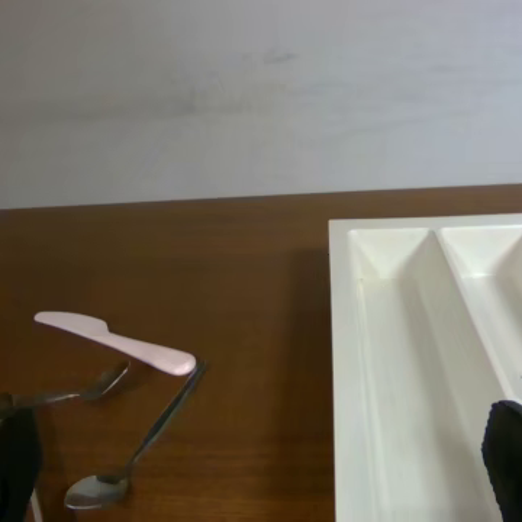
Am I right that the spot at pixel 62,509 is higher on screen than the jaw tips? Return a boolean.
False

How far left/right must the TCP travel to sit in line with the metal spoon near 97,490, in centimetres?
left 9.5

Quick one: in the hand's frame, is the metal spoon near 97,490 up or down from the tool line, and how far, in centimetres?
down 16.3

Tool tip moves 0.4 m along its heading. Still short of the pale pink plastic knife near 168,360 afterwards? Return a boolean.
False

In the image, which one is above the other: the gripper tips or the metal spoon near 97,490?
The gripper tips

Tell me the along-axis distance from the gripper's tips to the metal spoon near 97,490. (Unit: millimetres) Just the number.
112

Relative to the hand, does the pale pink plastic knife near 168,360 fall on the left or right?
left

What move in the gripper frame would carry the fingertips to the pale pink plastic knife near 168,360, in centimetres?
left 7.4, down 15.4, forward 22.0

